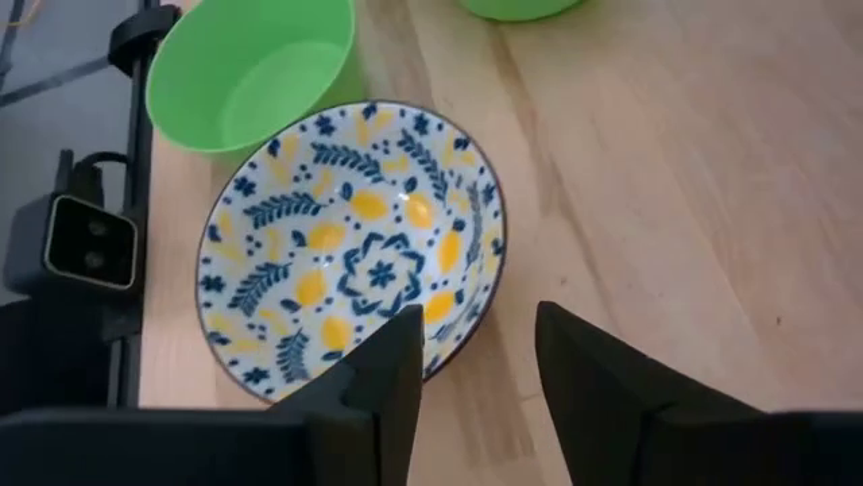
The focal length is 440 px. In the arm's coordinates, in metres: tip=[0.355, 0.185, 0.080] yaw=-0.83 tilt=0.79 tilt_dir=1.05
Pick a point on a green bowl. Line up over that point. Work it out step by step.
Green bowl: pixel (256, 65)
Spot straight below the gripper: (518, 357)
Offset right in the picture: about -0.148 m
Offset up in the picture: about 0.182 m
Picture right, in the arm's axes = (cos(yaw), sin(yaw)) = (cos(-0.83), sin(-0.83)) = (0.675, -0.738)
Picture up, in the arm's axes = (-sin(yaw), cos(yaw)) = (0.738, 0.675)
Move = offset right * picture right + offset up * picture up = -0.148 * (0.675, -0.738) + 0.182 * (0.738, 0.675) = (0.034, 0.232) m
New position = tip + move = (0.355, 0.185) + (0.034, 0.232) = (0.389, 0.417) m
Length of the move = sqrt(0.034^2 + 0.232^2) = 0.234 m
Lined up before moving (within 0.02 m)? 0.234 >= 0.02, so no
